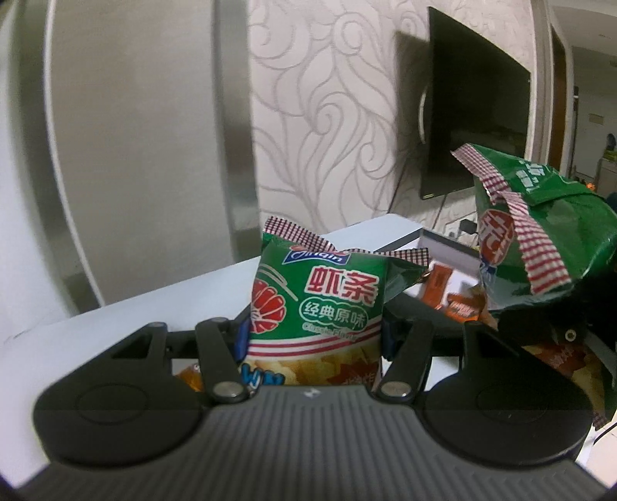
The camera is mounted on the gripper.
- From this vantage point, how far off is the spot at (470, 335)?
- approximately 0.077m
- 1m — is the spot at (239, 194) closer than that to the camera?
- yes
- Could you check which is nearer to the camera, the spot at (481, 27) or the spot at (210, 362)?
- the spot at (210, 362)
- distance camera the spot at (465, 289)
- approximately 0.348m
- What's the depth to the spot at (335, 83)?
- approximately 0.534m
